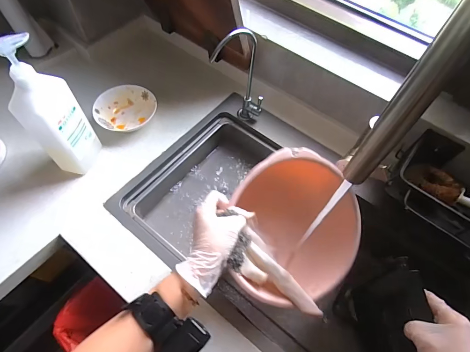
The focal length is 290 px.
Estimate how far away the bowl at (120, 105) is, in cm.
70.5
